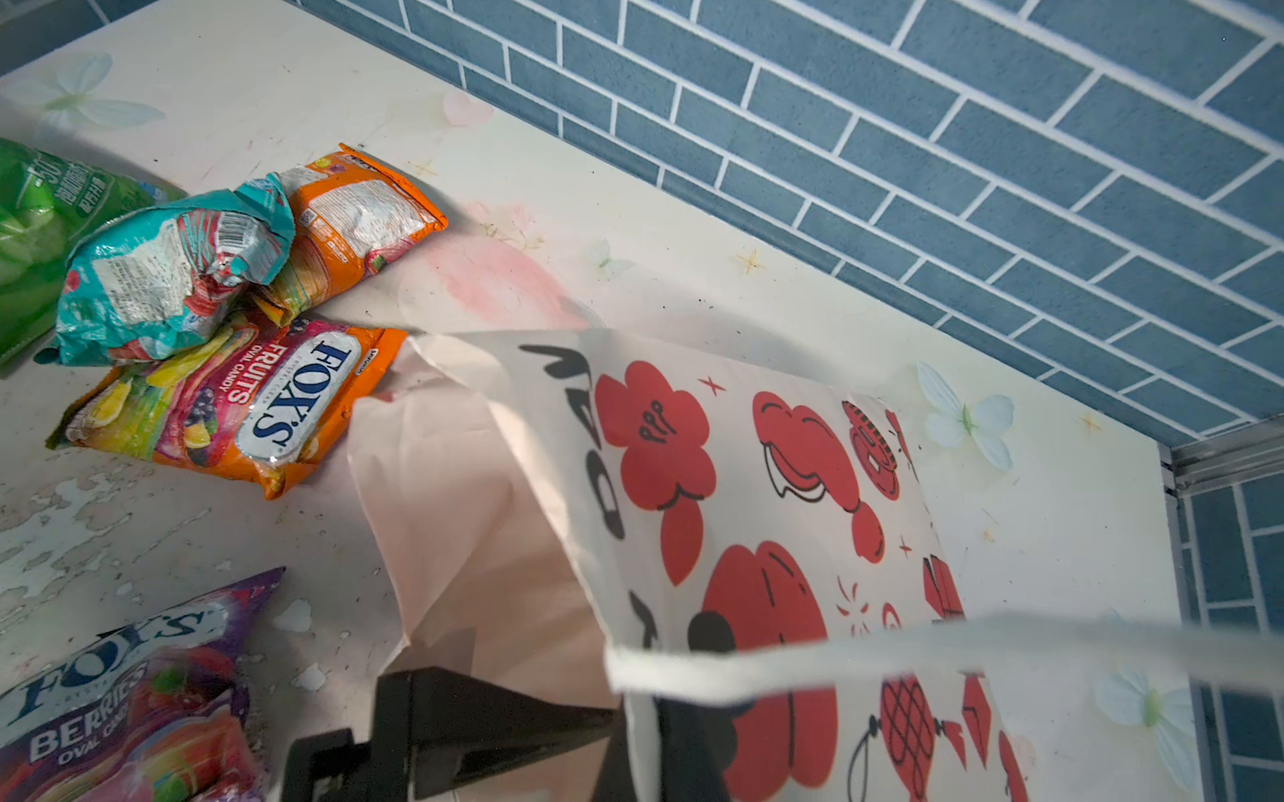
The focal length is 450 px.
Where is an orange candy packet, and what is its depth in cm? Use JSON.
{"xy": [363, 215], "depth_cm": 34.7}
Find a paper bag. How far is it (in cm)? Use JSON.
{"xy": [711, 486], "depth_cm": 14.6}
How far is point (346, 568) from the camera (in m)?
0.29
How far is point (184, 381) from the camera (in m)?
0.27
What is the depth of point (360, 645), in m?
0.27
